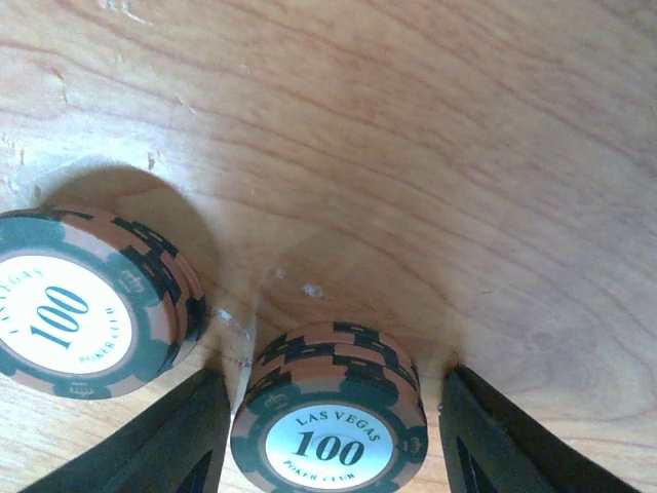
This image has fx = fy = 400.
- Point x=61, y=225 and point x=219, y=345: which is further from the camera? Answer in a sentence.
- Measured from the camera, the farther of point x=61, y=225 and point x=219, y=345 is point x=219, y=345.
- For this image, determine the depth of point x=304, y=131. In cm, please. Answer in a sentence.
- As far as I can tell, point x=304, y=131 is 6.9 cm from the camera.
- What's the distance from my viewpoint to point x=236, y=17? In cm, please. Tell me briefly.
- The camera is separated from point x=236, y=17 by 6.2 cm.
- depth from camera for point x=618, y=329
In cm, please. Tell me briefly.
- The distance from the camera to point x=618, y=329 is 8.7 cm.
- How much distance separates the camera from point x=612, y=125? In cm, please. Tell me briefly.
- Measured from the camera, point x=612, y=125 is 6.8 cm away.
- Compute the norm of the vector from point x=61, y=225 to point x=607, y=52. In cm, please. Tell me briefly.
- Point x=61, y=225 and point x=607, y=52 are 9.1 cm apart.
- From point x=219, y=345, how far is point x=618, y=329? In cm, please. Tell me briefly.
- The straight-line distance between point x=219, y=345 and point x=618, y=329 is 8.8 cm.
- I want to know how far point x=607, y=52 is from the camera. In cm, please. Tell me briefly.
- The picture puts point x=607, y=52 at a depth of 6.3 cm.
